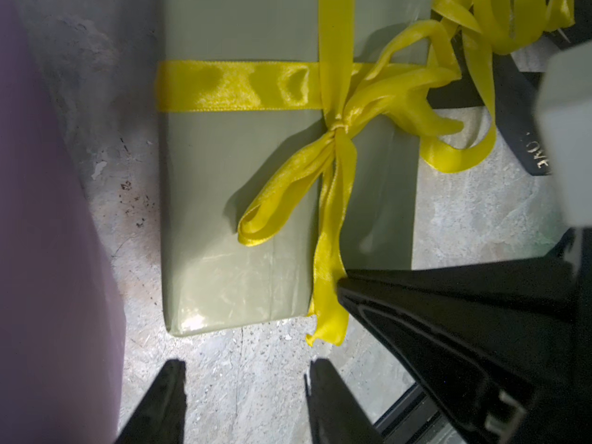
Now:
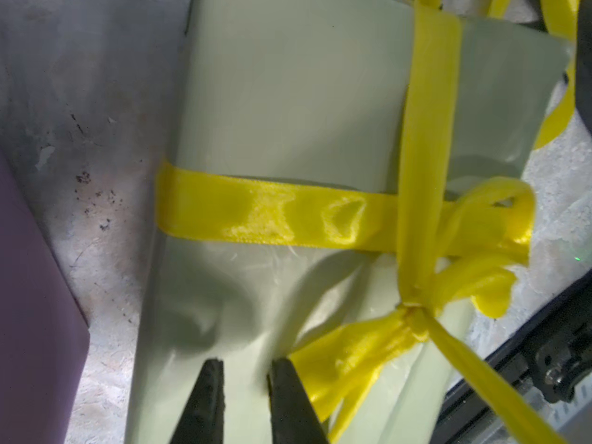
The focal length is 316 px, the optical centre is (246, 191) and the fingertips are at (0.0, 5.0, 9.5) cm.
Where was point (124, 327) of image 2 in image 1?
[151, 309]
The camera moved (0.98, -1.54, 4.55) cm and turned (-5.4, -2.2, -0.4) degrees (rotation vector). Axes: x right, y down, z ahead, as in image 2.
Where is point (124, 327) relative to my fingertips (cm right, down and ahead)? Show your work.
Same point in image 1: (151, 309)
Lens distortion: small
Corrected for the turn = (151, 309) rotated by (5.4, 2.2, 0.4) degrees = (166, 274)
Disparity in y = 274 - 327 = -53 px
Pixels from centre = 274 - 191 = 83 px
Depth = (focal length * move down - pixels from centre * move ahead) / disparity = (316 * (-1.54) - 83 * 4.55) / (-53) = (-486.64 - 377.65) / (-53) = -864.29 / (-53) = 16.3 cm
Right of the camera ~ -6.3 cm
Down from the camera ~ 6.6 cm
From the fingertips = (right, down, depth) - fingertips = (-6.3, 6.6, 16.3) - (0.0, 5.0, 9.5) = (-6.3, 1.6, 6.8) cm
Between the fingers? no
